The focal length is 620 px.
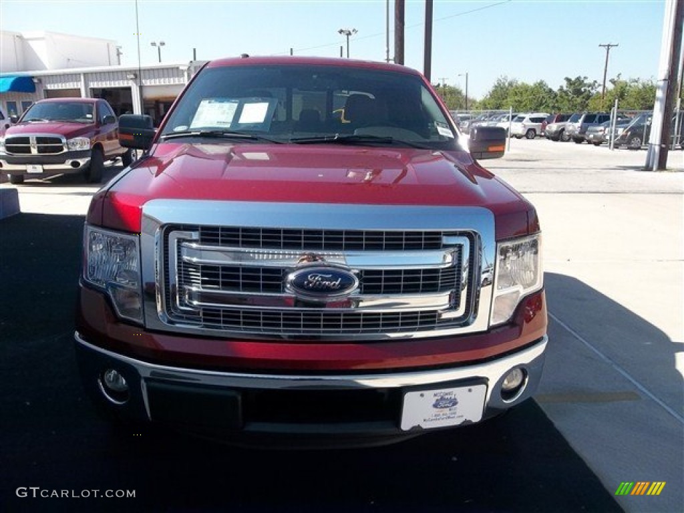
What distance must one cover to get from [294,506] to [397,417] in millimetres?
662

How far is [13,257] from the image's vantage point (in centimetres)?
644

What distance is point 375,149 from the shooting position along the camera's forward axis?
3189 mm

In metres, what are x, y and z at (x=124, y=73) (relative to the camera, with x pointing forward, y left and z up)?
(30.56, 10.77, 9.08)

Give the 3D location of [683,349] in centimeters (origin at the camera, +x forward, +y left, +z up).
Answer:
(430, -238, -64)

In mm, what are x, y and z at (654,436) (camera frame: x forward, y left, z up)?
(3158, -1599, -922)

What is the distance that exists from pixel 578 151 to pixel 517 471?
87.8 ft

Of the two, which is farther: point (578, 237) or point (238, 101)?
point (578, 237)

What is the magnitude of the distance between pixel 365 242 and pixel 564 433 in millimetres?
1716

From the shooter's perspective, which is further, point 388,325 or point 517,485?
point 517,485

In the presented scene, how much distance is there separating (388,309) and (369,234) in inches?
11.5

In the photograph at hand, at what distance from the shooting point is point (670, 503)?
2.64 meters

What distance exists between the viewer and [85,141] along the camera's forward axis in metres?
12.7

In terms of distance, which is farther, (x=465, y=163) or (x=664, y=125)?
(x=664, y=125)

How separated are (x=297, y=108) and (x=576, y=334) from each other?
2612 mm

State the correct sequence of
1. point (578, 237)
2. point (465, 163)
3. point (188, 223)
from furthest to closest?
point (578, 237) → point (465, 163) → point (188, 223)

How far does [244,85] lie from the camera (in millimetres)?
3789

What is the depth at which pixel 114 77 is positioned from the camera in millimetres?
31203

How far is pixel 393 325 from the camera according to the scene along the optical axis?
230 cm

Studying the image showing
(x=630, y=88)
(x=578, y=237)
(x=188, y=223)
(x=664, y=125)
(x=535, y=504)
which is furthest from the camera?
(x=630, y=88)

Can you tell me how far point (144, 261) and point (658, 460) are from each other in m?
2.53

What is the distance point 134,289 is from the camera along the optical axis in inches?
90.2

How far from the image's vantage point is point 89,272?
2.46 meters
